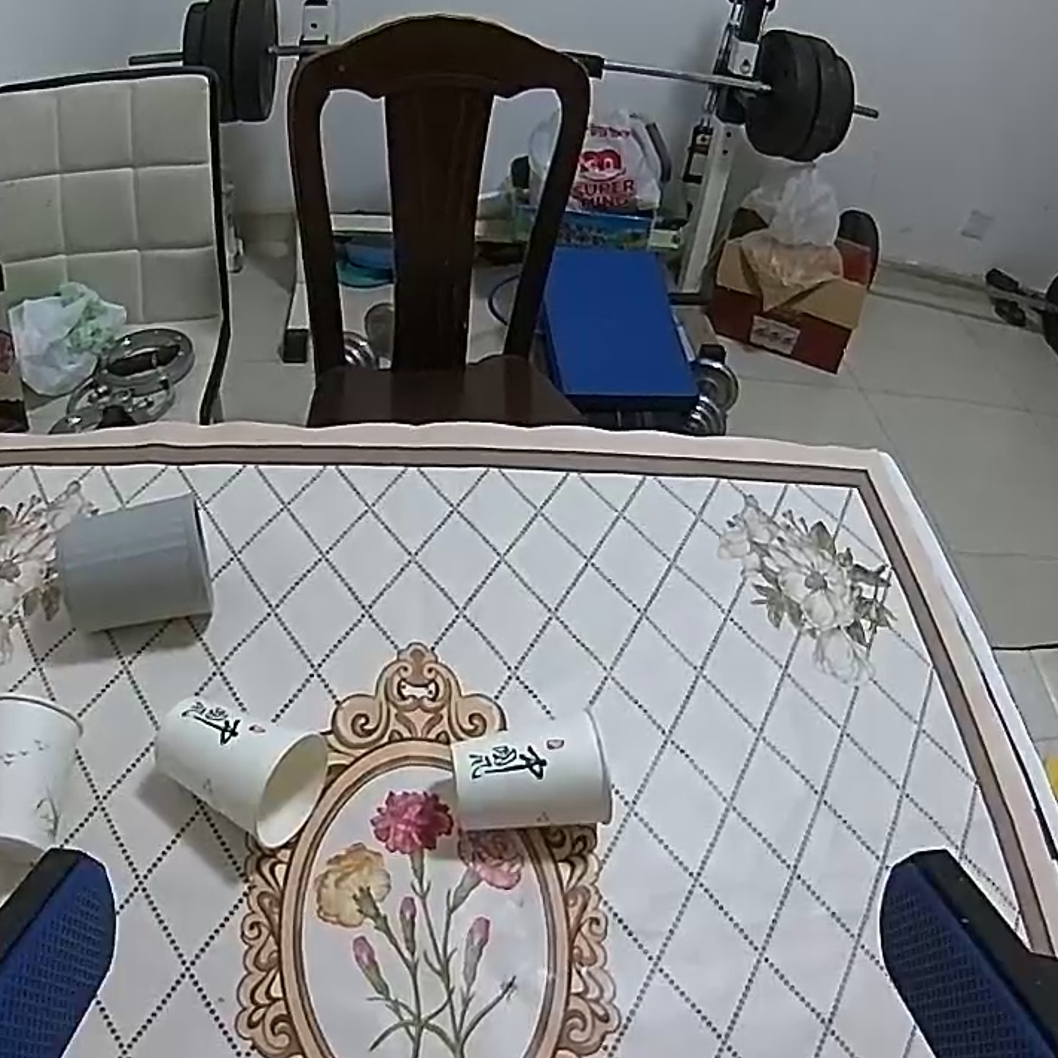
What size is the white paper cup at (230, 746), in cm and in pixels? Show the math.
Physical span ≈ 10.5 cm
Edges: (176, 707), (313, 805)
Span in pixels = √((313 - 176)² + (805 - 707)²) = 168 px
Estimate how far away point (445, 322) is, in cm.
137.8
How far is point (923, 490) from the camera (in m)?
2.014
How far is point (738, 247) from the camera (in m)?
2.162
